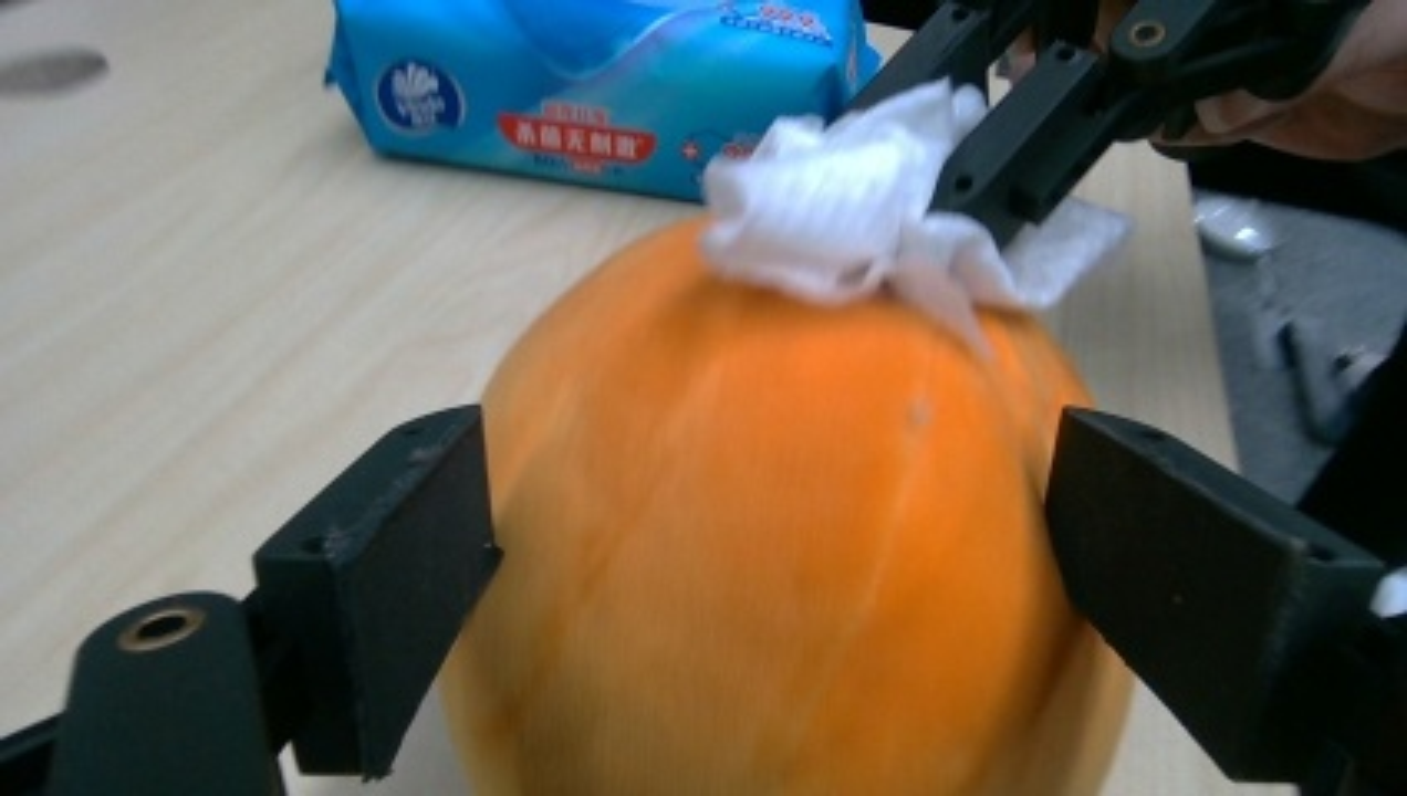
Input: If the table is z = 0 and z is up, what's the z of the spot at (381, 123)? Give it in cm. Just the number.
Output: 2.0
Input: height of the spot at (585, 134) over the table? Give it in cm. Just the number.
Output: 2.7
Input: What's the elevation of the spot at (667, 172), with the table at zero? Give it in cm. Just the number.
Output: 1.6
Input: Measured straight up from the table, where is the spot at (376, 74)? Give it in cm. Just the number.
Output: 3.9
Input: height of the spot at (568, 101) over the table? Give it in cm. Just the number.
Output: 3.9
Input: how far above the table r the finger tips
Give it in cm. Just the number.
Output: 7.9
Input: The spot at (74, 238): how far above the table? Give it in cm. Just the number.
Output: 0.0
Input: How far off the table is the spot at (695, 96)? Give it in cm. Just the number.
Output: 4.7
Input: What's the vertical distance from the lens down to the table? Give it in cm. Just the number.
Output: 16.8
